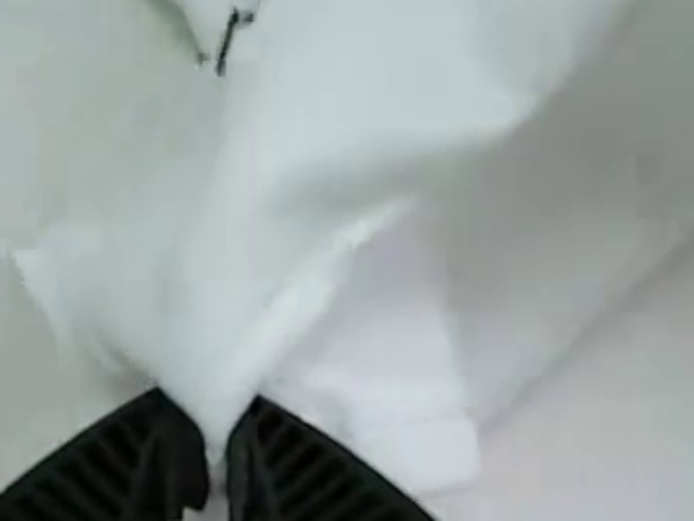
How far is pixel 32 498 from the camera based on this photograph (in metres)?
0.100

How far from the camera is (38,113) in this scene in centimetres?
22.5

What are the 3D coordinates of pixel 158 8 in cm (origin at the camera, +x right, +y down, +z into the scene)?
(-4.6, -6.2, 21.6)

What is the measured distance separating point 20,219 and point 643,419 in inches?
6.60

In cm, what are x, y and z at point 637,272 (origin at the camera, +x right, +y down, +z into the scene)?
(6.7, 0.3, 21.5)

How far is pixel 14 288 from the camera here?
235mm

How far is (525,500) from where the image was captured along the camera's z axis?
0.769ft

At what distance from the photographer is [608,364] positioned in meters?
0.225

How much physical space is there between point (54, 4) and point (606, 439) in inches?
6.93

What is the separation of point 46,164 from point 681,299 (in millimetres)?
161

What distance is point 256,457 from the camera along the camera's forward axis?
0.115 meters

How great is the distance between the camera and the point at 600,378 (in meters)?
0.226

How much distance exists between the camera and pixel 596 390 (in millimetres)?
226

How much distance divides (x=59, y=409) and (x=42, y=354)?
0.054 ft

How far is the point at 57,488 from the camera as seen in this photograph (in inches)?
4.04

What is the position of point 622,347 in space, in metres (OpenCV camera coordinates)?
(0.066, 0.021, 0.223)
